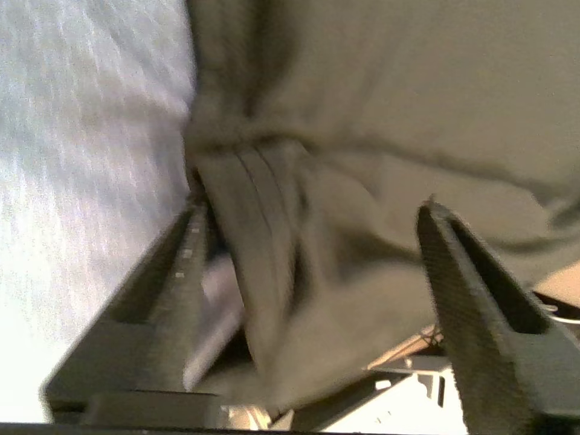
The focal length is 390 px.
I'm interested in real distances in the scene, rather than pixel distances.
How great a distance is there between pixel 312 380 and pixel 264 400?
0.030 meters

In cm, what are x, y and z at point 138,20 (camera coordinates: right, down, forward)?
(-4.8, -6.2, 12.3)

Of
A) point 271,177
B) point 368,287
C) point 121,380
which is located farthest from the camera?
point 368,287

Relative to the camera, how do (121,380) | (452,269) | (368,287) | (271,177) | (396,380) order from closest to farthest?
(121,380), (452,269), (271,177), (368,287), (396,380)

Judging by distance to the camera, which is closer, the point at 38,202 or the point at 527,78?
the point at 38,202

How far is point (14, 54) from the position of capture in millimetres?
117

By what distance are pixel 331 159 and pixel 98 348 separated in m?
0.129

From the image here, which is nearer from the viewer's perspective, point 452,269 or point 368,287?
point 452,269

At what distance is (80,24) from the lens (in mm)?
119

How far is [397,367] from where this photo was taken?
0.496 metres

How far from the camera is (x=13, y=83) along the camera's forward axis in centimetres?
11.9

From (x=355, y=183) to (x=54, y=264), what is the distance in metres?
0.130

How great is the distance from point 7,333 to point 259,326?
94 millimetres

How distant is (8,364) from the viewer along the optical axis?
0.140 metres

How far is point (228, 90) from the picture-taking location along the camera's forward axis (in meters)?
0.146

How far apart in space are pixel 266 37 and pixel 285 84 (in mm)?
19

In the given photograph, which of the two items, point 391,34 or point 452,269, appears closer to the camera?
point 452,269

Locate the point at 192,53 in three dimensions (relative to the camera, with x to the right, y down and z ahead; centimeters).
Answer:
(-3.4, -5.7, 13.6)

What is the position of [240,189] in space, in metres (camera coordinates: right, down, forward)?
(-0.019, -0.010, 0.146)

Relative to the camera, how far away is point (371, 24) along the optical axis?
0.169m

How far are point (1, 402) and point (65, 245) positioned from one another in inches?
2.76

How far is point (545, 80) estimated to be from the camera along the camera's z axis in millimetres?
269

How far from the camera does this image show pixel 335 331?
213 mm
